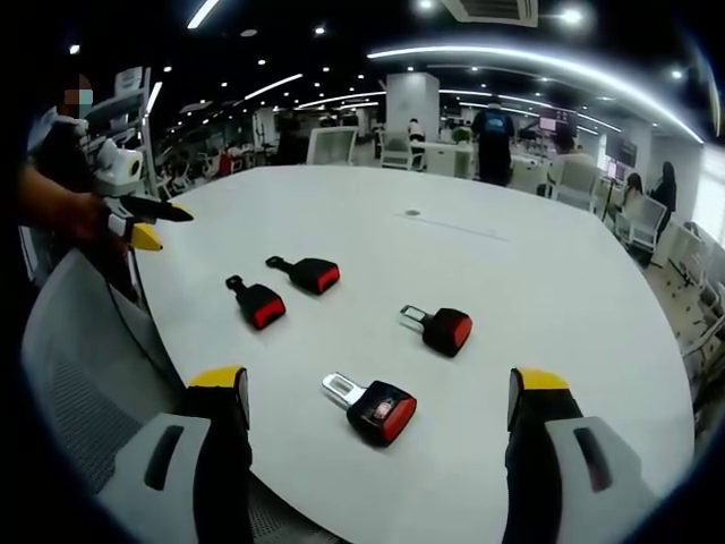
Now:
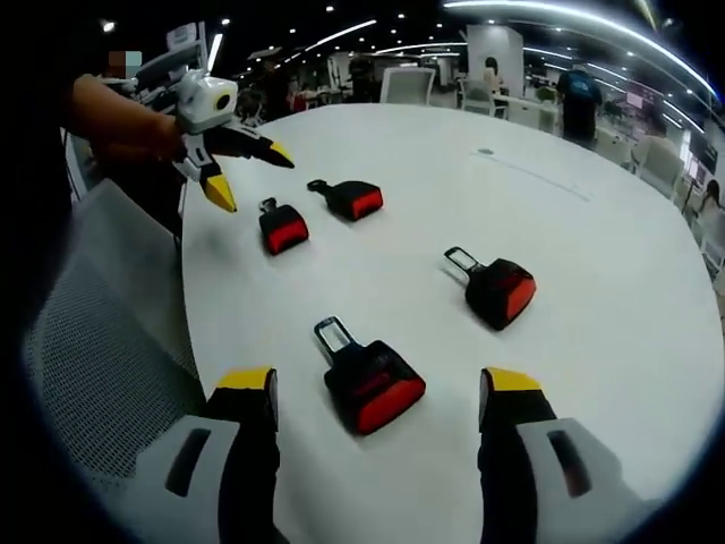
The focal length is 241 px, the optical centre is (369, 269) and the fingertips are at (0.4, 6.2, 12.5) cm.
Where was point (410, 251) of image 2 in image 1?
[372, 313]
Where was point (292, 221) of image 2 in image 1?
[271, 300]
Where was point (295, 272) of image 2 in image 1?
[283, 343]
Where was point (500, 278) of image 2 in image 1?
[445, 321]
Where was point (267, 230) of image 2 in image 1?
[252, 310]
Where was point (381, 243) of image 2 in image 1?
[347, 310]
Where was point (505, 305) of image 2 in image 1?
[453, 338]
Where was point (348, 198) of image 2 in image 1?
[312, 275]
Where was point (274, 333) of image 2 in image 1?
[287, 393]
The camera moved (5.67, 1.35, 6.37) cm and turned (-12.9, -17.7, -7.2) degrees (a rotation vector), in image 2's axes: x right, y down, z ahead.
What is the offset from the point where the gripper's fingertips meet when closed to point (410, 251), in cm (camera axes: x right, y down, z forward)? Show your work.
Match in image 1: (372, 313)
Lens distortion: small
Without the rotation = (372, 313) rotated by (12.9, 17.7, 7.2) degrees = (446, 264)
Shift in x = 446 - 410 = 36 px
Pixels from centre = 446 - 369 = 77 px
Depth = (focal length · move right - pixels from centre · move ahead) / shift = (241 · 5.67 - 77 · 6.37) / 36 = (1366.47 - 490.49) / 36 = 875.98 / 36 = 24.3 cm
Right of the camera = (x - centre x) · depth / focal length = (410 - 369) · 24.3 / 241 = 4.1 cm
Down from the camera = (y - centre y) · depth / focal length = (251 - 269) · 24.3 / 241 = -1.8 cm
Offset = (right, down, depth) - fingertips = (4.1, -1.8, 24.3) - (0.4, 6.2, 12.5) = (3.7, -8.0, 11.8) cm
Between the fingers? no
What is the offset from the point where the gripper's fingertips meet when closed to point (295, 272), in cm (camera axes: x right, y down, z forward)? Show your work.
Match in image 1: (283, 343)
Lens distortion: too large to triangulate
Depth by eye ≈ 24.3 cm
Right of the camera ≈ -7.8 cm
Down from the camera ≈ 0.3 cm
Offset = (right, down, depth) - fingertips = (-7.8, 0.3, 24.3) - (0.4, 6.2, 12.5) = (-8.2, -5.9, 11.8) cm
Between the fingers? no
